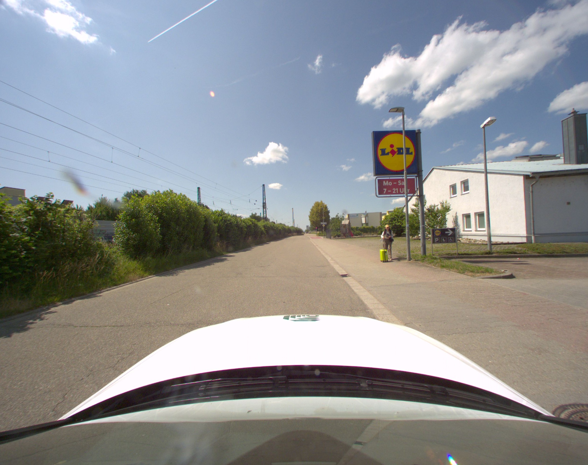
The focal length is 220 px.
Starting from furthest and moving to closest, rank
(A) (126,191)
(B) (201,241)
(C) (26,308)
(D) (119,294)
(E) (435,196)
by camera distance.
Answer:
(A) (126,191), (E) (435,196), (B) (201,241), (D) (119,294), (C) (26,308)

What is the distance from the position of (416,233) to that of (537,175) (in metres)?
10.3

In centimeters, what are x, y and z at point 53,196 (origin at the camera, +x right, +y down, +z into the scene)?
(-667, -95, 599)

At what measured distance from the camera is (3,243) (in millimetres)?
4961

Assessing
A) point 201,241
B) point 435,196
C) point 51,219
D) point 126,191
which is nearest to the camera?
point 51,219

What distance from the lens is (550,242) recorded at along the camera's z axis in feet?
39.2

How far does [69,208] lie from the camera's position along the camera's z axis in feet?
23.6

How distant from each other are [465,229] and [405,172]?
13.1m

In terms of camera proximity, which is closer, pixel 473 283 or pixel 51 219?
pixel 473 283

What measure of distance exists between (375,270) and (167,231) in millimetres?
9504

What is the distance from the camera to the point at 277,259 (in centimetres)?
1221

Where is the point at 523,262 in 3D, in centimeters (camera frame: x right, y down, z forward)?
(841, 116, 822)

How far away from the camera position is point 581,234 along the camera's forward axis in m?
12.1

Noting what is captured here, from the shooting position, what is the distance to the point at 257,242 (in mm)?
28535

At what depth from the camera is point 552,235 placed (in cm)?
1230

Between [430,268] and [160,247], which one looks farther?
[160,247]

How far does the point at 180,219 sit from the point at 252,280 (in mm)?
6790

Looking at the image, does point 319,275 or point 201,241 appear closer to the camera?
point 319,275

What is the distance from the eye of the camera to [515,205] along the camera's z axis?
1321 centimetres

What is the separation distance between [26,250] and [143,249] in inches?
144

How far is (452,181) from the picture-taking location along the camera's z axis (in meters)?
19.6

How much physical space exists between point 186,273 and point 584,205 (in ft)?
67.8

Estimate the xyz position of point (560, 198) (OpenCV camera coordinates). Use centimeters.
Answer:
(1474, -182, 1236)
